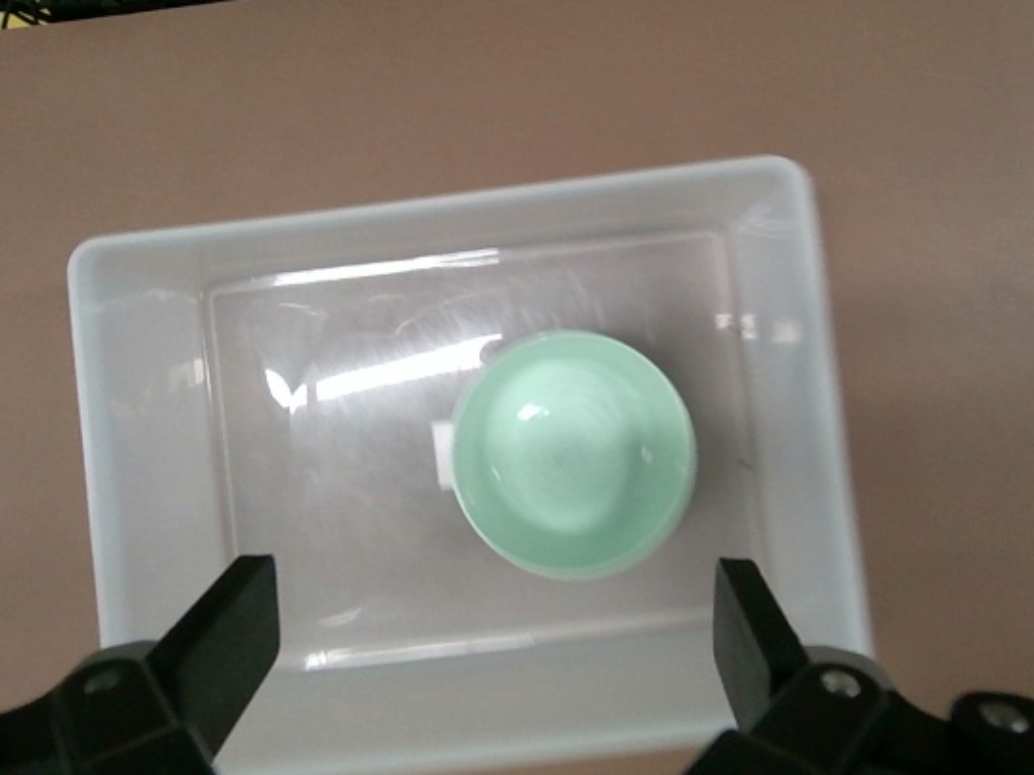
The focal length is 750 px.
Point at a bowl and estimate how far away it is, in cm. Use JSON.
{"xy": [572, 440], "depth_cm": 41.1}
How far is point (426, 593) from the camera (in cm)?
40.8
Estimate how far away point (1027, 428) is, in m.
0.408
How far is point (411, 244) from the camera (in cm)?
38.4
